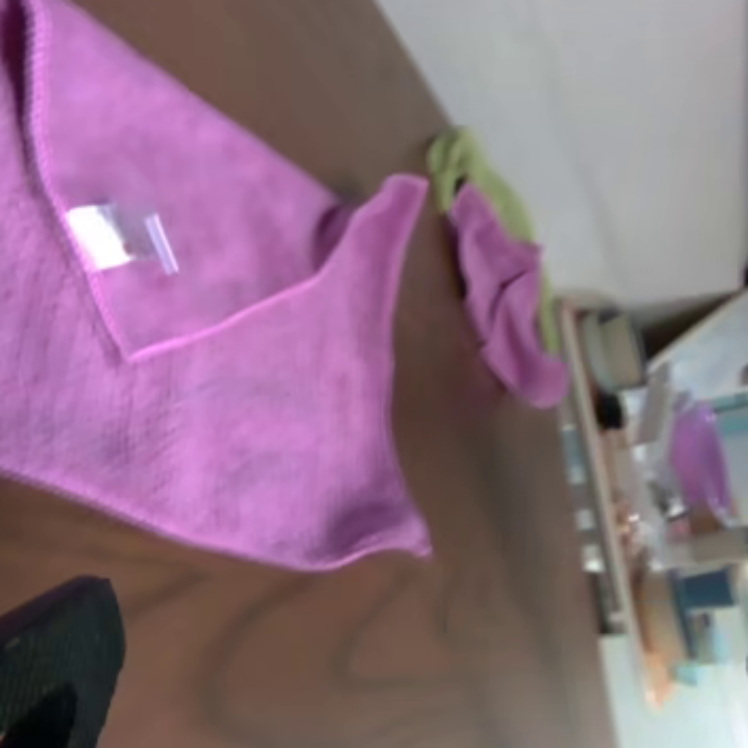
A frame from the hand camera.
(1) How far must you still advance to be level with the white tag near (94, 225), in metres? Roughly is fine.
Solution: 0.17m
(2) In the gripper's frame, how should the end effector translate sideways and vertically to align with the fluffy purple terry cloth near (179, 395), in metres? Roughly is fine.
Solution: Left: 0.10m and down: 0.05m
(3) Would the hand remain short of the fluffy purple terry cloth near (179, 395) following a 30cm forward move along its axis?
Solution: No
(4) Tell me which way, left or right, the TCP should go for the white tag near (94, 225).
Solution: Left
